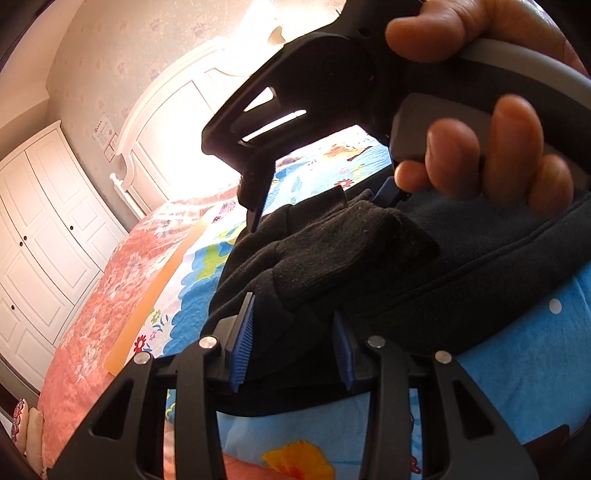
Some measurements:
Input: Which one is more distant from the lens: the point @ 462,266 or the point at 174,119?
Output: The point at 174,119
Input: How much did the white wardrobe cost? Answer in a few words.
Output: Can't tell from the photo
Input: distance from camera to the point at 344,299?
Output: About 96 mm
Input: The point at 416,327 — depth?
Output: About 105 mm
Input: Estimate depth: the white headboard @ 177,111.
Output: About 848 mm
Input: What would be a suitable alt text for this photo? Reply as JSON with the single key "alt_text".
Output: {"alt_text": "A gripper's jaws and a hand holding a black gripper handle over dark fabric on a colourful bed in a bedroom"}
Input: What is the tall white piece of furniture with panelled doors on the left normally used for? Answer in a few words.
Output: Storing clothes
